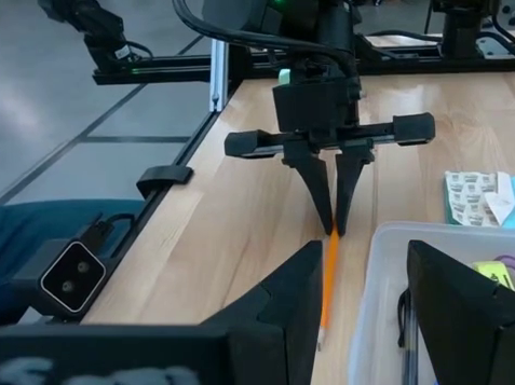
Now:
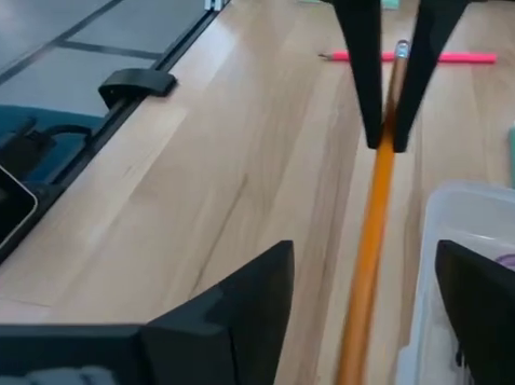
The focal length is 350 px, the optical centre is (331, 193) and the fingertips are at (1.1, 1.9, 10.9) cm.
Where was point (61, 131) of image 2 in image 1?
[116, 218]
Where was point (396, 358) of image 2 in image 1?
[349, 346]
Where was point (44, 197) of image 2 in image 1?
[108, 267]
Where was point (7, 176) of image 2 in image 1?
[88, 253]
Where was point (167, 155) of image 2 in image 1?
[191, 228]
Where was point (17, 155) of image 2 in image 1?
[91, 239]
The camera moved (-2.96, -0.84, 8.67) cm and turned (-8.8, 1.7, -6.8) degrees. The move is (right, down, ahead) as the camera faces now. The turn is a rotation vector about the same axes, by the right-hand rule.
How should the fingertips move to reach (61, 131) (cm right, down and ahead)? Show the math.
Same point in image 1: (116, 218)
Lens distortion: small
Corrected for the turn = (116, 218) rotated by (8.8, -1.7, 6.8) degrees = (102, 137)
Parallax in x = 102 - 61 = 41 px
Pixels from centre = 102 - 331 = -229 px
Depth = (focal length * move right - pixels from centre * move ahead) / parallax = (350 * (-2.96) - (-229) * 8.67) / 41 = (-1036 - (-1985.43)) / 41 = 949.43 / 41 = 23.2 cm
Right of the camera: about -18.1 cm
Down from the camera: about -4.2 cm
Offset = (right, down, depth) - fingertips = (-18.1, -4.2, 23.2) - (1.1, 1.9, 10.9) = (-19.2, -6.1, 12.3) cm
Between the fingers? no
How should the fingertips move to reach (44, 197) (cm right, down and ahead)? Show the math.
Same point in image 1: (108, 267)
Lens distortion: small
Corrected for the turn = (108, 267) rotated by (8.8, -1.7, 6.8) degrees = (92, 186)
Parallax in x = 92 - 44 = 48 px
Pixels from centre = 92 - 331 = -239 px
Depth = (focal length * move right - pixels from centre * move ahead) / parallax = (350 * (-2.96) - (-239) * 8.67) / 48 = (-1036 - (-2072.13)) / 48 = 1036.13 / 48 = 21.6 cm
Right of the camera: about -17.9 cm
Down from the camera: about 0.2 cm
Offset = (right, down, depth) - fingertips = (-17.9, 0.2, 21.6) - (1.1, 1.9, 10.9) = (-19.0, -1.7, 10.7) cm
Between the fingers? no
